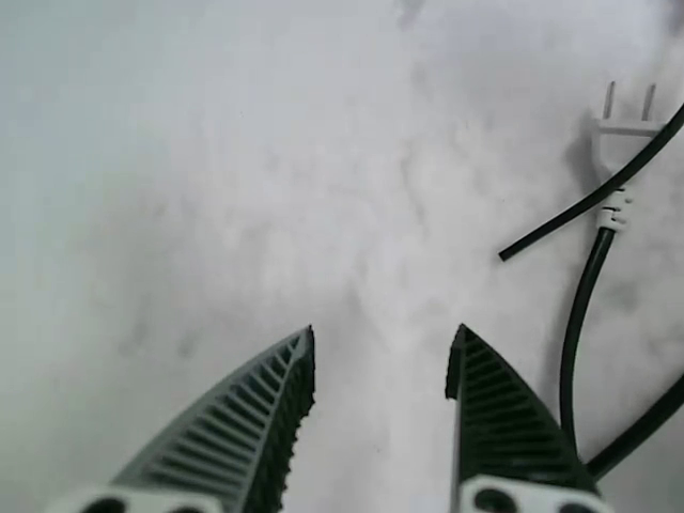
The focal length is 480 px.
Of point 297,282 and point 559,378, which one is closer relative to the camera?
point 559,378

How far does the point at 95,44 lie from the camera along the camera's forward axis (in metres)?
0.207

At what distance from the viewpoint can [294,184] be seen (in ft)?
0.583

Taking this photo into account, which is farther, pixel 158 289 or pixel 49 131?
pixel 49 131

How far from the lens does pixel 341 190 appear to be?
0.569ft

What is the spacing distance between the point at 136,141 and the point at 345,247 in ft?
0.318

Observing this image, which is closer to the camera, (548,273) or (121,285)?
(548,273)

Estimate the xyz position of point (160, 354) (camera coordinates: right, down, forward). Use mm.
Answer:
(-61, 37, 176)

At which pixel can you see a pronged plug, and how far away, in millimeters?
(625, 125), 153 millimeters

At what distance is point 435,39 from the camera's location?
0.176 meters

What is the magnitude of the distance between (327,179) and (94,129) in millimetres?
102

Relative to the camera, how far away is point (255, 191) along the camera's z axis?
7.10 inches

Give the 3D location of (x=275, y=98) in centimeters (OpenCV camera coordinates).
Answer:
(-2.1, -5.8, 18.6)

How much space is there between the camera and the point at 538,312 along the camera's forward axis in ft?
0.502

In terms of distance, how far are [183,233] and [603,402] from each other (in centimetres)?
15.1

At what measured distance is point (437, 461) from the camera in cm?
15.1

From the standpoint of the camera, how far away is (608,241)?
5.92 inches
